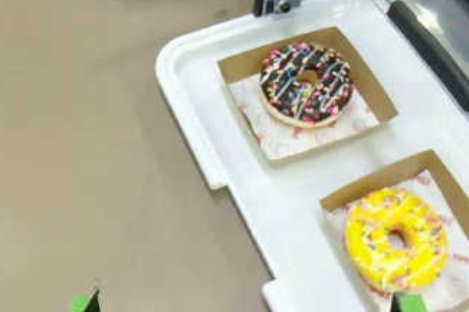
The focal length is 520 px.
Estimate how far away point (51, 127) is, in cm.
52.2
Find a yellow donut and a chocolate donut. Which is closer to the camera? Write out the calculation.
Yellow donut: at (383, 214), depth ≈ 43.3 cm
Chocolate donut: at (307, 79), depth ≈ 50.6 cm
Compare the depths: 43.3 < 50.6
Closer to the camera: yellow donut
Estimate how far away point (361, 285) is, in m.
0.43
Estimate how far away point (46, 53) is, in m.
0.57
